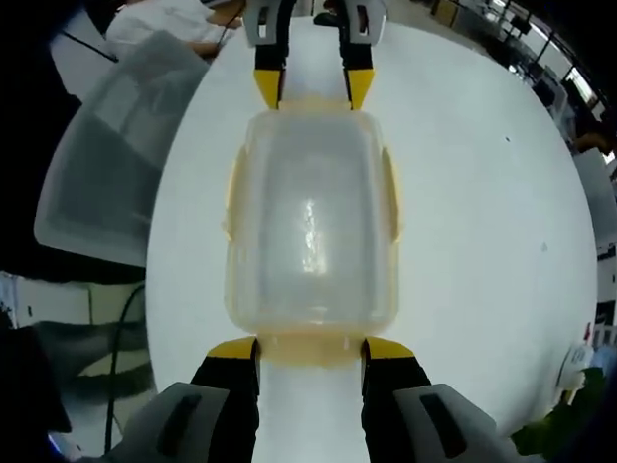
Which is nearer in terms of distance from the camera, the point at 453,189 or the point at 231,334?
the point at 231,334

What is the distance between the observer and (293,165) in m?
0.183

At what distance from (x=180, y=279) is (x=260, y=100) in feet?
0.889

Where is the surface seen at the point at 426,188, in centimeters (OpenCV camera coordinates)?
(14.0, -5.3, 21.9)

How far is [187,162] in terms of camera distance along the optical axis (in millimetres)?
248

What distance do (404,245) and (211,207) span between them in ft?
0.725

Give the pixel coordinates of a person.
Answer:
(167,14)

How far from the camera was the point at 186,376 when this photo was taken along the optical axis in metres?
0.179

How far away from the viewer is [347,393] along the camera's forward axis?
0.553 feet

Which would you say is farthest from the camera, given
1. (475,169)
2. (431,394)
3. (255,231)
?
(475,169)

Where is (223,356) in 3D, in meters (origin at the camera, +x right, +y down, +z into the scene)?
(-0.039, 0.057, 0.078)

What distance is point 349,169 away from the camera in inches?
7.07

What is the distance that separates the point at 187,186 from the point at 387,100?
1.016ft

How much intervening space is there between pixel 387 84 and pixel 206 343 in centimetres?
44.7

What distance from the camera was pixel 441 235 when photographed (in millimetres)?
204

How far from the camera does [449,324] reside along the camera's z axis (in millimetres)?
178

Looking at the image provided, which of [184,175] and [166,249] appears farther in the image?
[184,175]

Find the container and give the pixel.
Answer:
[311, 229]

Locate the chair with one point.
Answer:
(117,143)

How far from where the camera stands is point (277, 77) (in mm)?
138
